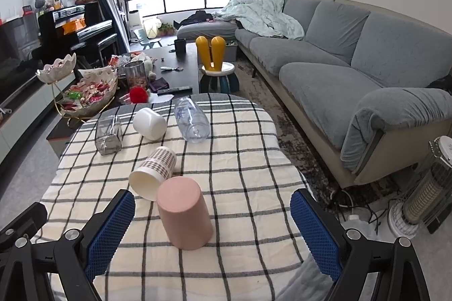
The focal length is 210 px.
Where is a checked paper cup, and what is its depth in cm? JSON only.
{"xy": [153, 174], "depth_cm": 33.0}
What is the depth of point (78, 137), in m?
0.535
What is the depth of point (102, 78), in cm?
85.6
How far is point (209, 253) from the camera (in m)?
0.280
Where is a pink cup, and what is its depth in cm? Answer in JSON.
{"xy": [184, 214], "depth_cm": 23.3}
